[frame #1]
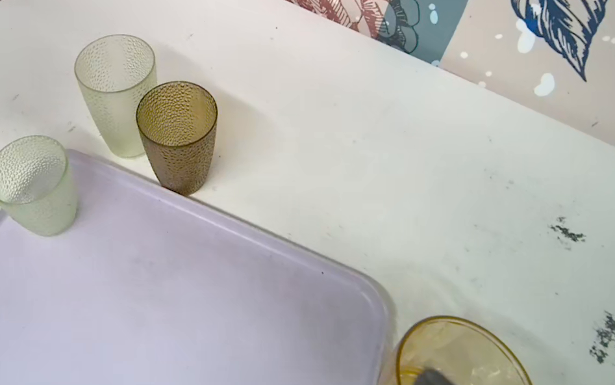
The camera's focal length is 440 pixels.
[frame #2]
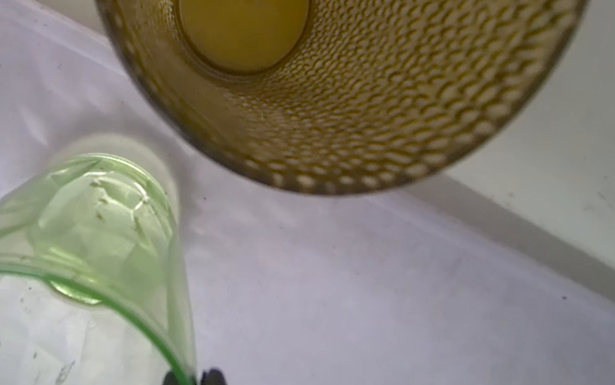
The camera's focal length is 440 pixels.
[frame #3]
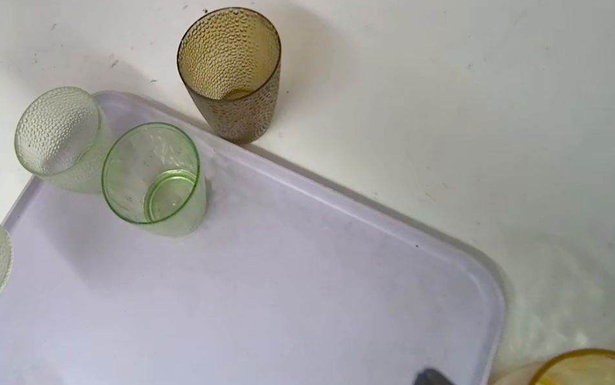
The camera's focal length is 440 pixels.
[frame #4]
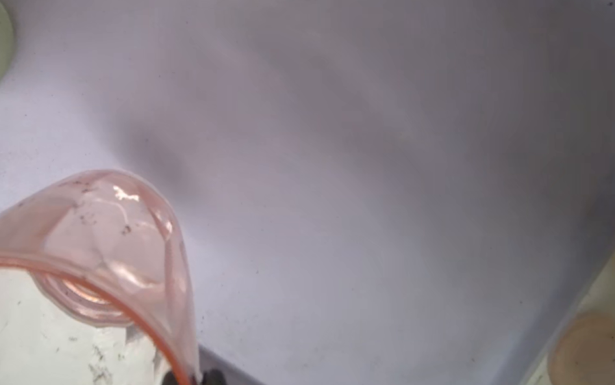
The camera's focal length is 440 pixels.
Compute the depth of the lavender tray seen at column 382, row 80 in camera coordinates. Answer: About 236 millimetres
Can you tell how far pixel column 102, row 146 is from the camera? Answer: About 205 millimetres
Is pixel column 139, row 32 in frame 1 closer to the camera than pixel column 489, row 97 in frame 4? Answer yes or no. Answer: No
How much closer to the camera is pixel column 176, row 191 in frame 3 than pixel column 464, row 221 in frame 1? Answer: 128 millimetres
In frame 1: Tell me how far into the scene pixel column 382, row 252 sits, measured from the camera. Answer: About 464 millimetres
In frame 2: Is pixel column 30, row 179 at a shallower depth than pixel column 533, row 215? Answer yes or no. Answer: Yes
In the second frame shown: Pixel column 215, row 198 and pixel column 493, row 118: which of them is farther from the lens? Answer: Pixel column 215, row 198
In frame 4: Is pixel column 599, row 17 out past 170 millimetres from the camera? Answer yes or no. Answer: Yes
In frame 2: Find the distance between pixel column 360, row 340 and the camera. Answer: About 196 millimetres
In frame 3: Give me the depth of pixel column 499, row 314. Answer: About 347 millimetres
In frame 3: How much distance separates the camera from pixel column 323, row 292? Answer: About 354 millimetres
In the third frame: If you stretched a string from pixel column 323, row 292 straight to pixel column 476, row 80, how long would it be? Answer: About 215 millimetres
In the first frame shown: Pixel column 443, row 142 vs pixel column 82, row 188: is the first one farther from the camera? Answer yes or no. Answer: Yes
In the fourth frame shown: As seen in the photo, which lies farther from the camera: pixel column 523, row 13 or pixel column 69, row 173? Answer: Pixel column 523, row 13
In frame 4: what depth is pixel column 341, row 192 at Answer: About 242 millimetres
